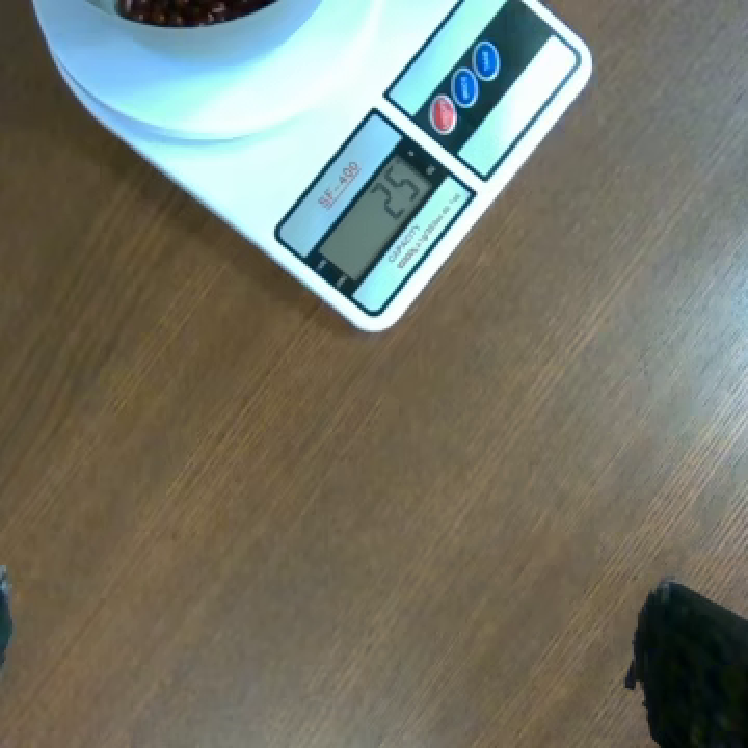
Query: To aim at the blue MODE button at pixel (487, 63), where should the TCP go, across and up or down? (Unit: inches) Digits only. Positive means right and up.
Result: (2.5, 2.6)
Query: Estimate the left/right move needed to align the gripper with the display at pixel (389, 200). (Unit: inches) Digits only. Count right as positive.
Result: 0.9
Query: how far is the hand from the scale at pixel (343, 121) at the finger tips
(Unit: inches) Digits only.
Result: 9.0
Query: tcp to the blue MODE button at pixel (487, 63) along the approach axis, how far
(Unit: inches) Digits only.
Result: 9.4
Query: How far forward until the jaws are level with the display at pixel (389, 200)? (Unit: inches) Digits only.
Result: 8.4
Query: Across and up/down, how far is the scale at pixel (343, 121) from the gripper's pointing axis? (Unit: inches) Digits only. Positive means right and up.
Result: (0.2, 1.7)
